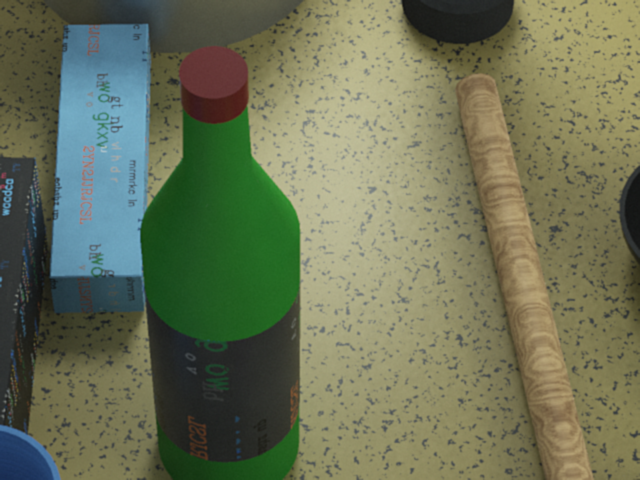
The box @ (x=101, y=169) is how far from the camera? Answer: 1.30 meters
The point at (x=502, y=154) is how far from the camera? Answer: 1.32 meters
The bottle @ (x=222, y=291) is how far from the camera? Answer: 1.06 meters
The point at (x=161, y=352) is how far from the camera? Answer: 1.12 meters
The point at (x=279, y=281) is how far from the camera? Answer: 1.07 meters
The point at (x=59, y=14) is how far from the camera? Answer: 1.41 meters
